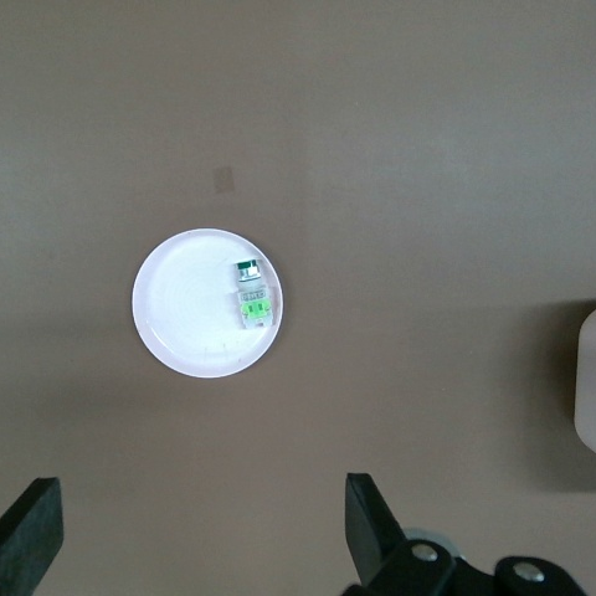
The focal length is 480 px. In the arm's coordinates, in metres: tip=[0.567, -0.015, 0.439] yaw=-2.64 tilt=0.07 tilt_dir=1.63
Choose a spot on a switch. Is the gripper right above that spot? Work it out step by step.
Switch: at (255, 298)
Going straight down, the gripper lands at: (239, 301)
Gap right in the picture ~ 0.019 m
Gap up in the picture ~ 0.004 m
Picture right, in the arm's axes = (cos(yaw), sin(yaw)) = (cos(-2.64), sin(-2.64)) = (-0.877, -0.481)
Picture up, in the arm's axes = (-sin(yaw), cos(yaw)) = (0.481, -0.877)
Move = gap right * picture right + gap up * picture up = 0.019 * (-0.877, -0.481) + 0.004 * (0.481, -0.877) = (-0.015, -0.013) m
Target = tip + move = (0.567, -0.015) + (-0.015, -0.013) = (0.552, -0.028) m
Distance to move = sqrt((-0.015)**2 + (-0.013)**2) = 0.01985 m
Lined up (within 0.02 m)? 0.01985 < 0.02, so yes
